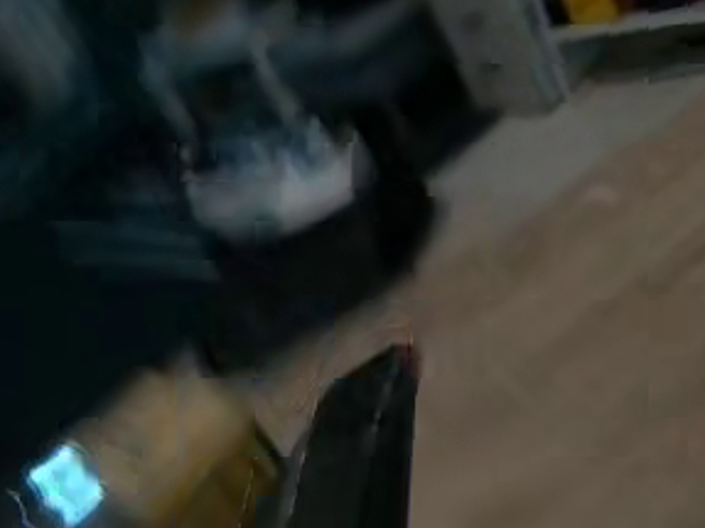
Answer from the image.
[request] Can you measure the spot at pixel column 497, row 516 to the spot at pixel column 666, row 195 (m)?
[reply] They're about 0.271 meters apart.
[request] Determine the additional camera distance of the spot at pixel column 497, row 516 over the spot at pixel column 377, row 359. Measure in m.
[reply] by 0.324 meters
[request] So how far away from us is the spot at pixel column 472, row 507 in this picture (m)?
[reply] Its depth is about 0.438 meters.
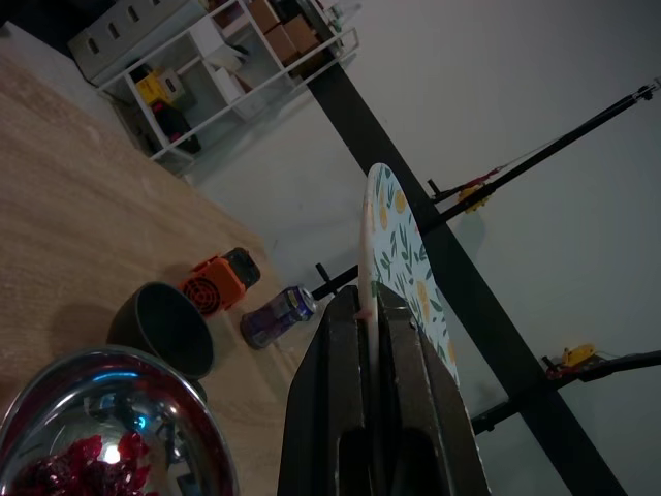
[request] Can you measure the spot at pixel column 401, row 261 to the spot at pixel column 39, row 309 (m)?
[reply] They're about 0.302 meters apart.
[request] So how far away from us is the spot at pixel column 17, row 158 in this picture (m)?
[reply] Its depth is about 0.388 meters.
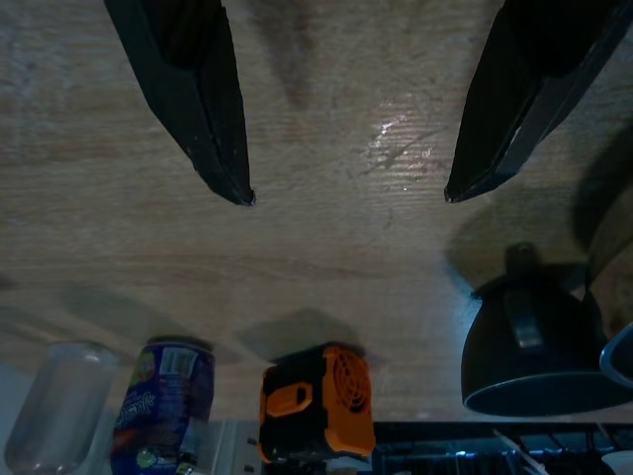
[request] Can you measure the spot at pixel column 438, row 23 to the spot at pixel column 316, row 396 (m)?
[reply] They're about 0.273 meters apart.
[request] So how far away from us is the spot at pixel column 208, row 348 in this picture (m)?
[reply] Its depth is about 0.365 meters.
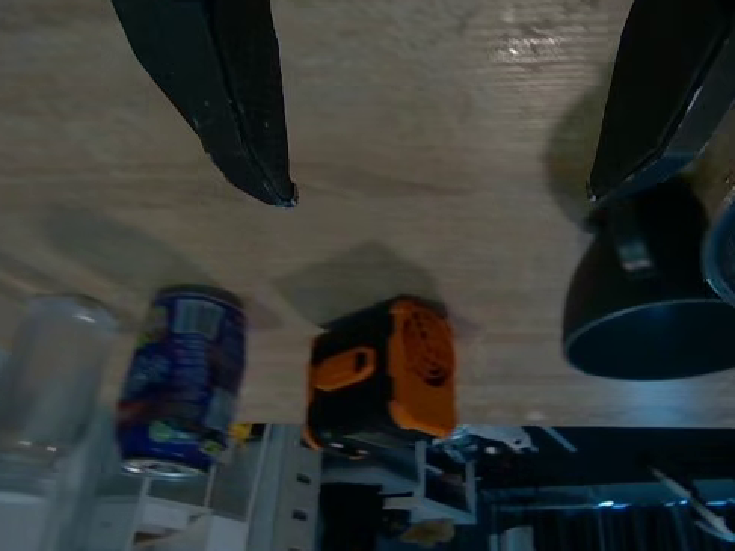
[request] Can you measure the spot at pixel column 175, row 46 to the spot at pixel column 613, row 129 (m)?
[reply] They're about 0.070 meters apart.
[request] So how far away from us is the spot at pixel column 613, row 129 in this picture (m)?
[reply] Its depth is about 0.098 meters.
